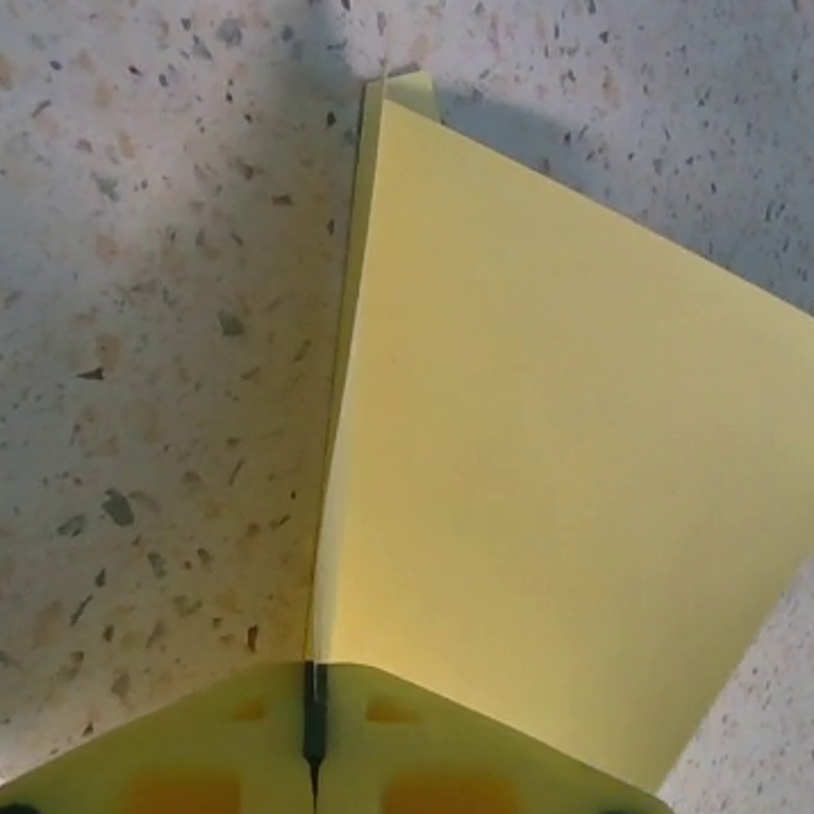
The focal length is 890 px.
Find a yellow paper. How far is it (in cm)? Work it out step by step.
Position in the image: (594, 446)
Edge pixels: (342, 371), (776, 596)
Span in pixels = √((776 - 342)² + (596 - 371)²) = 489 px
Physical span ≈ 6.6 cm
Depth = focal length · physical span / span in pixels = 890 · 6.6 / 489 = 12.0 cm
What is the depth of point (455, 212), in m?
0.117
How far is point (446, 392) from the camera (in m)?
0.117
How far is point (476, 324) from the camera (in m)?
0.117
